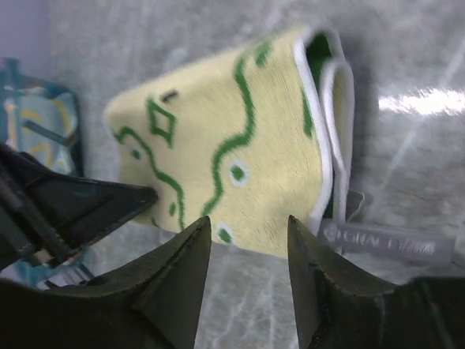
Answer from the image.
The gap between the jaw tips and the grey label at column 391, row 241 is about seven centimetres.
